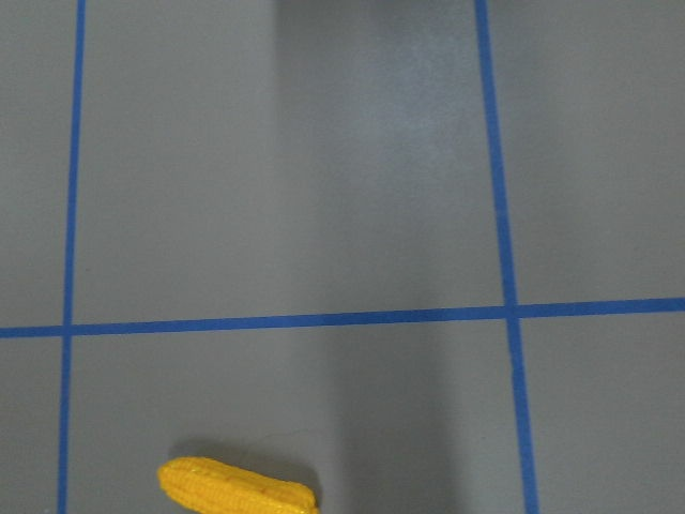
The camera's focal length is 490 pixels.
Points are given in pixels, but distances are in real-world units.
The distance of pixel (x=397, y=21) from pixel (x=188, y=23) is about 20.3 centimeters.
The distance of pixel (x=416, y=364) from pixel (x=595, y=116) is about 24.0 centimeters.
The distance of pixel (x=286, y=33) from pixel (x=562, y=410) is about 39.3 centimeters.
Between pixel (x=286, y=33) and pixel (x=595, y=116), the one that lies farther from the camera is pixel (x=286, y=33).
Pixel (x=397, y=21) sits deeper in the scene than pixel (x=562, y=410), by 6.5 centimeters.
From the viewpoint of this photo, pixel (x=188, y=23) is 47.7 centimeters away.
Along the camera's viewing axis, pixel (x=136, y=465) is 43.3 centimeters out.
